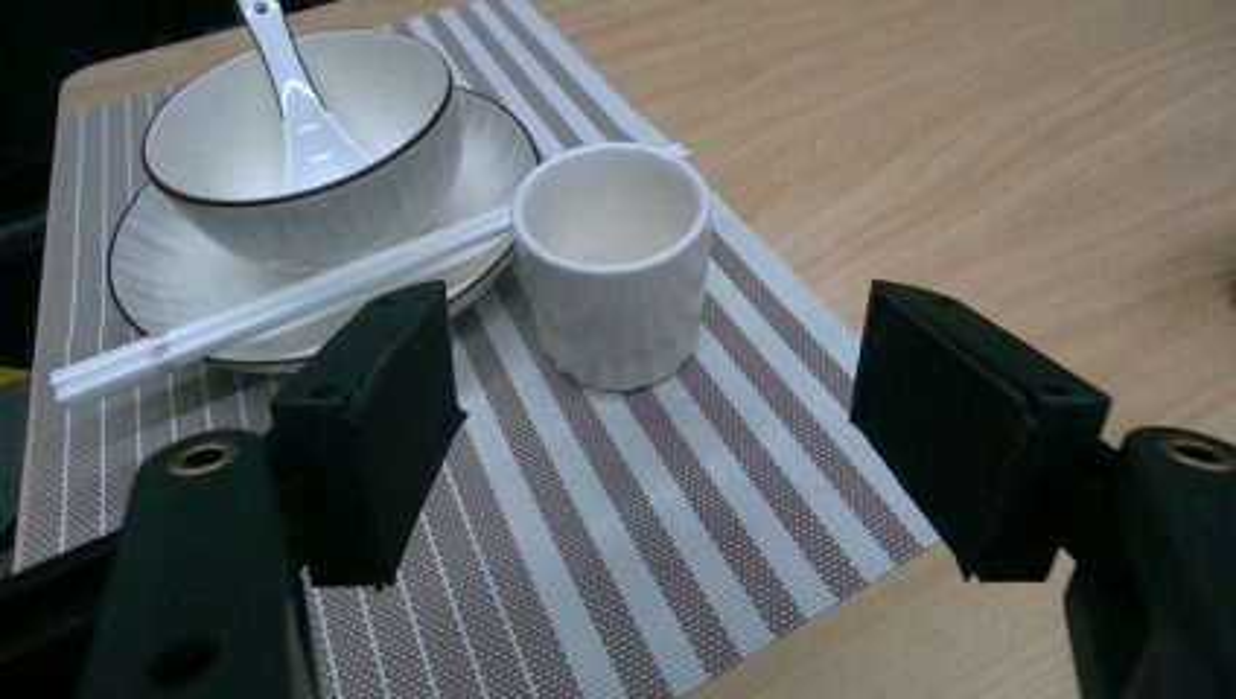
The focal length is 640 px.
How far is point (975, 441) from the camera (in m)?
0.083
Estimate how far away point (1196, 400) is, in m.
0.225
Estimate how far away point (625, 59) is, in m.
0.390
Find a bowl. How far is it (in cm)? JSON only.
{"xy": [211, 144], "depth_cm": 26.0}
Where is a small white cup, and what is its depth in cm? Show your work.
Position in the image: (610, 219)
Edge pixels: (612, 144), (612, 388)
Apparent size = 388 - 144 = 244 px
Physical size: about 8.7 cm
Depth = focal length * physical size / apparent size = 640 * 8.7 / 244 = 22.8 cm
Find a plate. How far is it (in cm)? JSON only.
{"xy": [179, 281], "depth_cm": 27.2}
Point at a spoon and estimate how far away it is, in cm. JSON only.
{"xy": [325, 155], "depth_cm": 26.9}
